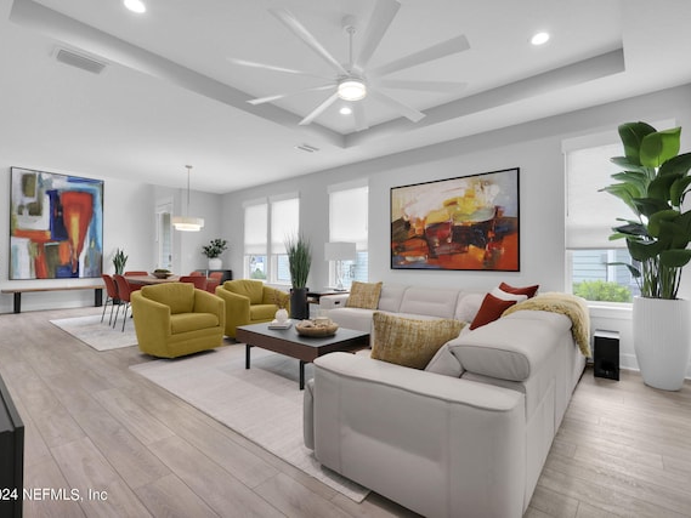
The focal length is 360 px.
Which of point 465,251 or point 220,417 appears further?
point 465,251

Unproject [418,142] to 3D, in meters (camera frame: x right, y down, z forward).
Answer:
(1.05, -1.66, 5.03)

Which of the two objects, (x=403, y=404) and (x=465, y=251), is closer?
(x=403, y=404)

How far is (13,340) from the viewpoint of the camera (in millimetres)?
4939

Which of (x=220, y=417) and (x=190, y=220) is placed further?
(x=190, y=220)

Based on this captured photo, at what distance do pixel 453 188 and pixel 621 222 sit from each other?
1955mm

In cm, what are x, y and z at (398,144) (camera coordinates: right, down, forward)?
(79, -167, 517)

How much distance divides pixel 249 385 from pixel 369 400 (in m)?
1.95

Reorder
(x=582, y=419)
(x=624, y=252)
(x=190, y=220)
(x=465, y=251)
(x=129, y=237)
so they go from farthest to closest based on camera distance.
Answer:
(x=129, y=237) > (x=190, y=220) > (x=465, y=251) > (x=624, y=252) > (x=582, y=419)

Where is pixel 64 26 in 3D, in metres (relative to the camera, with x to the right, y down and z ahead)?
(-2.21, -1.84, 2.93)

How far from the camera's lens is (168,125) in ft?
15.5

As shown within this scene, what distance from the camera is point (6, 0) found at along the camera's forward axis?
8.38 feet

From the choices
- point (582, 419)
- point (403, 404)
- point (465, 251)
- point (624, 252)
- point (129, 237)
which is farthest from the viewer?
point (129, 237)

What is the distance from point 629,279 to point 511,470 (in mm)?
3475

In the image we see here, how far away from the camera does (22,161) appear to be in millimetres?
6663

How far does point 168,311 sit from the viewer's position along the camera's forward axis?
395cm

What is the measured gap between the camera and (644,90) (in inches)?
135

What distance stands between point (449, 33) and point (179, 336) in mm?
4018

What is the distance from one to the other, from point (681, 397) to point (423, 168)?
3825mm

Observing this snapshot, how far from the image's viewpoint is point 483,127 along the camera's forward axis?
14.6 ft

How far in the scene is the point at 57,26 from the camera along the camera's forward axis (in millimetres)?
2906

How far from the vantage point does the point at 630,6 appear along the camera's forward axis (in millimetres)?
2327

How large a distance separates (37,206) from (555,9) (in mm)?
9234
